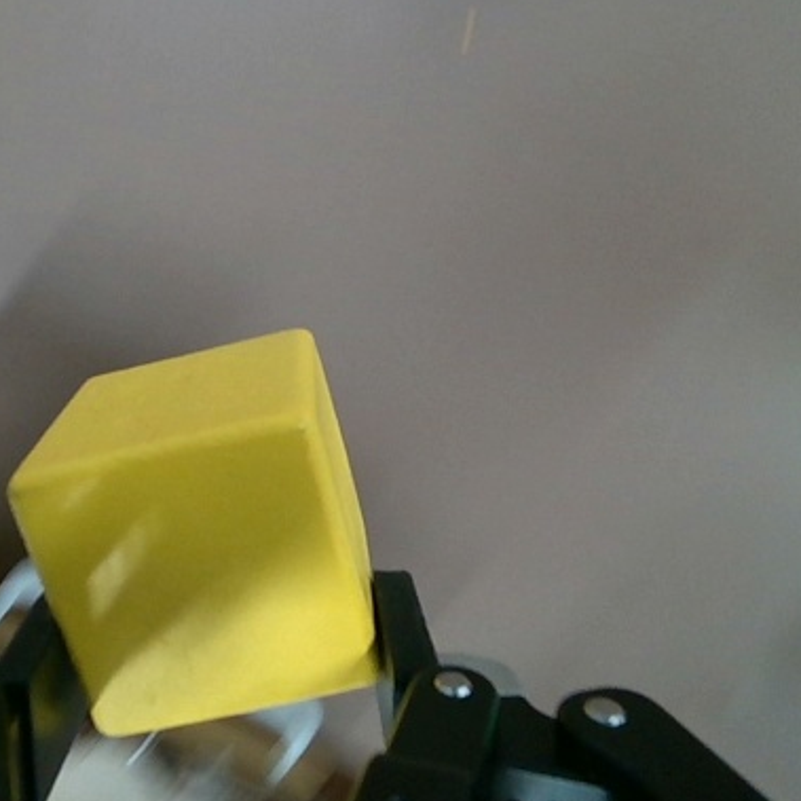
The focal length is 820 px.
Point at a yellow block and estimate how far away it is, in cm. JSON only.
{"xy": [184, 504], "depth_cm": 13.0}
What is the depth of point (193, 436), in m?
0.129
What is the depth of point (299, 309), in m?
0.483
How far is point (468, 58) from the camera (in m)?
0.458
